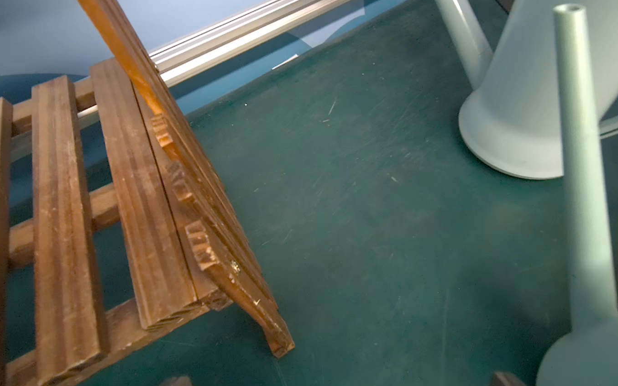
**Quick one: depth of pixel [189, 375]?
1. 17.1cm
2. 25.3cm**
2

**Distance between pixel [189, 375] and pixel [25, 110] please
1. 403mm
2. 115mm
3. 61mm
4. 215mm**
4

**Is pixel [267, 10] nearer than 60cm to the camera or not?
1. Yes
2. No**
1

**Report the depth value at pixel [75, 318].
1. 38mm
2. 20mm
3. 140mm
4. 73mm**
3

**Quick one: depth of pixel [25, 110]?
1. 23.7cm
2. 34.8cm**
1

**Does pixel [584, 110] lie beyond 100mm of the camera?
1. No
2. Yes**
2

